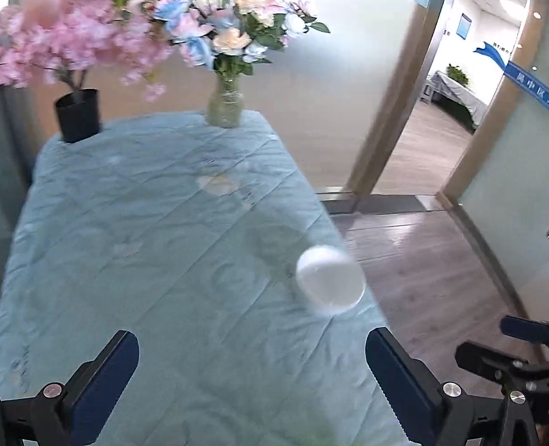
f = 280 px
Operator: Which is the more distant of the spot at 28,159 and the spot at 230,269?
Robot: The spot at 28,159.
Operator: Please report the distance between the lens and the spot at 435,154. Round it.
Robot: Roughly 239 cm.
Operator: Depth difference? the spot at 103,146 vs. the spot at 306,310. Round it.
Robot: Roughly 17 cm.
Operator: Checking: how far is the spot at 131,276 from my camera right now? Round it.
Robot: Roughly 34 cm.
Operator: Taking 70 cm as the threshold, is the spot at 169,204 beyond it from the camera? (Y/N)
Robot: N.
